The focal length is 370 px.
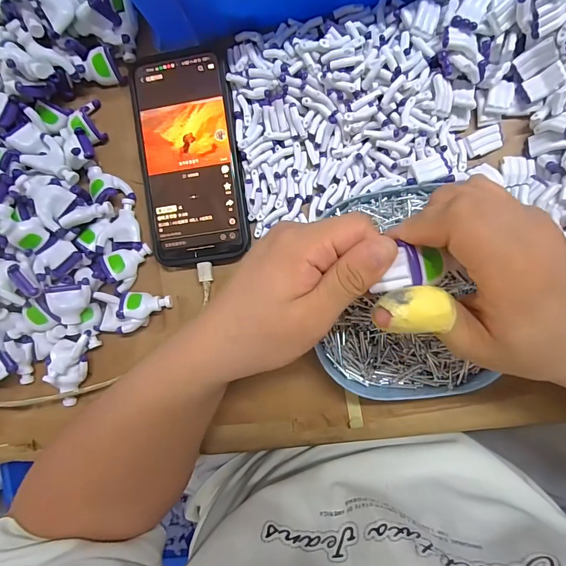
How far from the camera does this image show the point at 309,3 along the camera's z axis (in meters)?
0.272

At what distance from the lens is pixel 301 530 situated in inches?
10.09

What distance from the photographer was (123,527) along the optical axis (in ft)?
0.832

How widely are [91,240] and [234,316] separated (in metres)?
0.183

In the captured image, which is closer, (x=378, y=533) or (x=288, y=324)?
(x=288, y=324)

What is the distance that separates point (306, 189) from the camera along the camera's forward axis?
0.932 ft

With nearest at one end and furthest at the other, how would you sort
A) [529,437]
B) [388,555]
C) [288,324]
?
[288,324] → [388,555] → [529,437]

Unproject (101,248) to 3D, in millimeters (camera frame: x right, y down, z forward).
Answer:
(-145, -28, 297)

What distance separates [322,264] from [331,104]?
15.0 centimetres

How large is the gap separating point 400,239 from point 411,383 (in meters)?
0.132

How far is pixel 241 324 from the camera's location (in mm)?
184

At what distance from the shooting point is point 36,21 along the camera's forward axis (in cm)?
27.6

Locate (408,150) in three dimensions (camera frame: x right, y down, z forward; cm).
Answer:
(8.8, -9.3, 25.6)

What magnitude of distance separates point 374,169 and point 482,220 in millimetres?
135

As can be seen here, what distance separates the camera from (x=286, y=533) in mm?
252

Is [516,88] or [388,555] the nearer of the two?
[388,555]

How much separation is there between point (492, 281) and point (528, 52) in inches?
7.85

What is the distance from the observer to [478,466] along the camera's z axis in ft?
0.974

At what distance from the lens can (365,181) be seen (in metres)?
0.270

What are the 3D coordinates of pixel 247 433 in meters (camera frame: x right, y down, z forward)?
(-0.029, 0.123, 0.303)

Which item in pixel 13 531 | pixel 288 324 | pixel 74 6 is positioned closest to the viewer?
pixel 288 324

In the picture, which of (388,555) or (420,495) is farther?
(420,495)

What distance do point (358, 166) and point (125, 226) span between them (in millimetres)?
191
